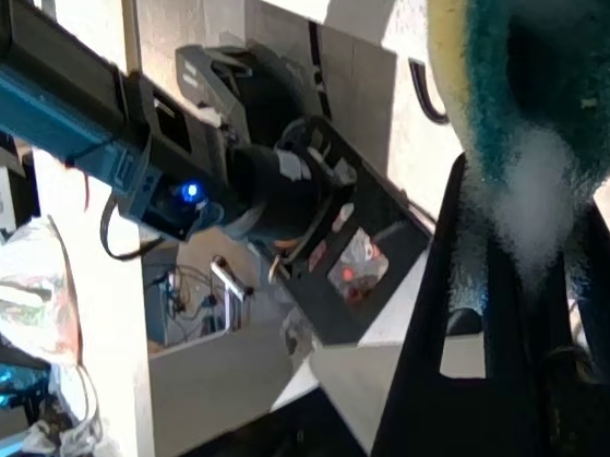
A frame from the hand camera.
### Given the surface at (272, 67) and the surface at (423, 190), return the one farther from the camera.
surface at (272, 67)

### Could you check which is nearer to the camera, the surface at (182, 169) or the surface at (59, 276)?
surface at (182, 169)

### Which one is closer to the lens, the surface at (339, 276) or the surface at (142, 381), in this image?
surface at (339, 276)

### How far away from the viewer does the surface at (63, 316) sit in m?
1.7

